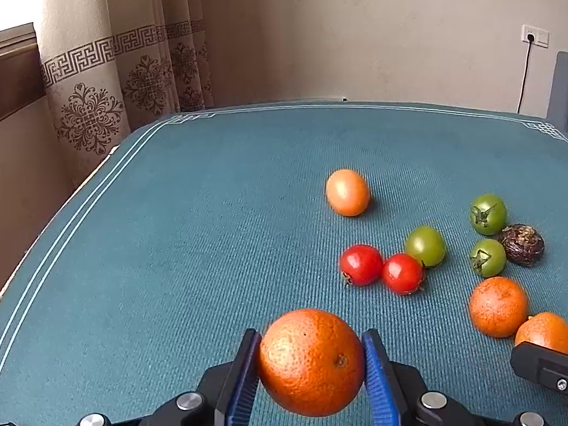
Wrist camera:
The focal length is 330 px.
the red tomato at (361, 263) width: 1 in
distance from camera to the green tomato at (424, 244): 9 in
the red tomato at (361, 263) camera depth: 8 in
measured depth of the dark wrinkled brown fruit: 9 in
